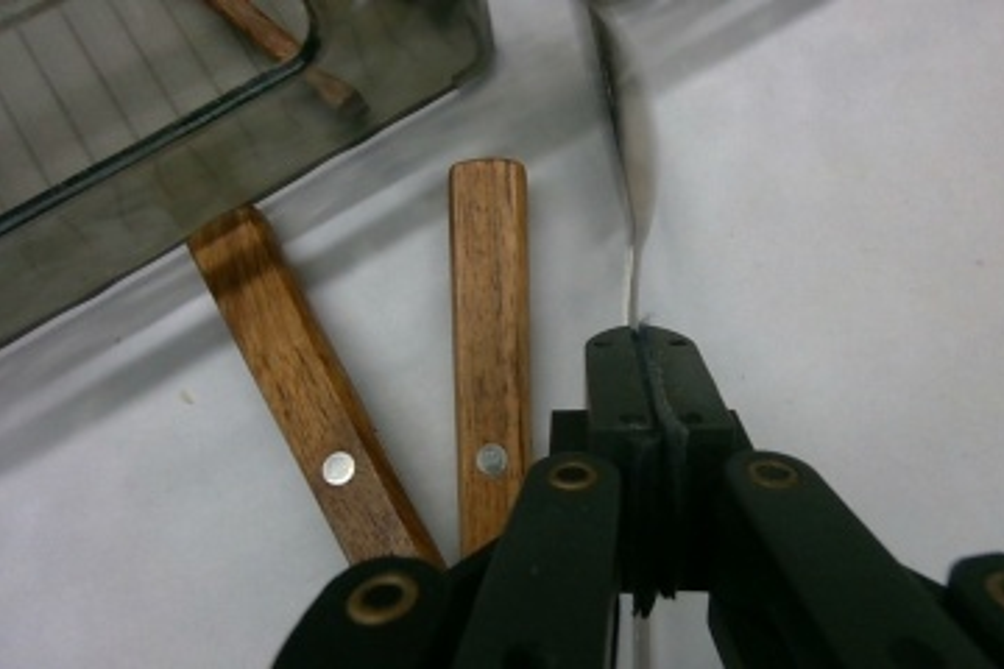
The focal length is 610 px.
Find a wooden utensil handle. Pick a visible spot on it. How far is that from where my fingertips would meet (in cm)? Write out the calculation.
Where the fingertips would meet: at (636, 375), depth ≈ 11.4 cm
Wooden utensil handle: at (489, 199), depth ≈ 12.3 cm
Forward = object depth − fingertip depth = 12.3 − 11.4 = 0.9 cm
Right of the fingertips ≈ -2.9 cm
Down from the fingertips ≈ -3.5 cm
Total distance = √(forward² + right² + down²) = √(0.9² + (-2.9)² + (-3.5)²) = 4.6 cm
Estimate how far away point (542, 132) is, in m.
0.14
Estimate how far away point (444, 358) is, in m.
0.13
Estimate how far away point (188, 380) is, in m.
0.13
